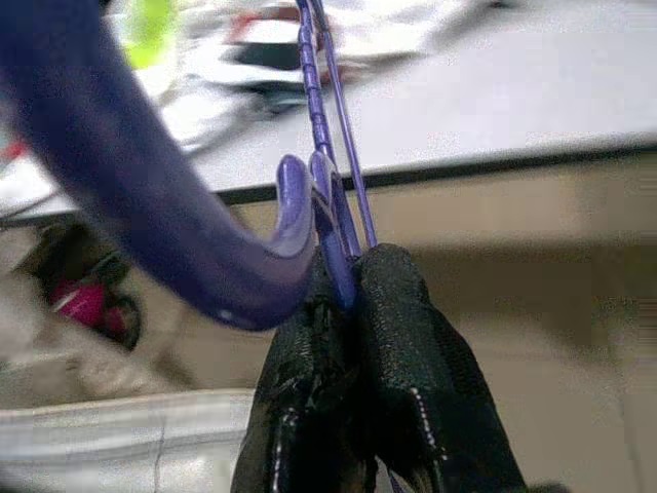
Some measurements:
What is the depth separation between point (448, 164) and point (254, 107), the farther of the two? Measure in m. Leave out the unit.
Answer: 0.064
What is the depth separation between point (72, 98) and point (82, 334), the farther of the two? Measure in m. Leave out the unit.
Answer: 0.777
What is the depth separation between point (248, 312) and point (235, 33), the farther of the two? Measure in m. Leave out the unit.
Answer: 0.294
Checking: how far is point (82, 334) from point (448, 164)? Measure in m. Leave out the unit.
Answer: 0.819
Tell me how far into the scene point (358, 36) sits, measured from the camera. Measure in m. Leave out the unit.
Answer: 0.352
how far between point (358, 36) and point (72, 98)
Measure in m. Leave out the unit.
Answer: 0.351
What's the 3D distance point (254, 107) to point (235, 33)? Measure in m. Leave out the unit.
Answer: 0.070
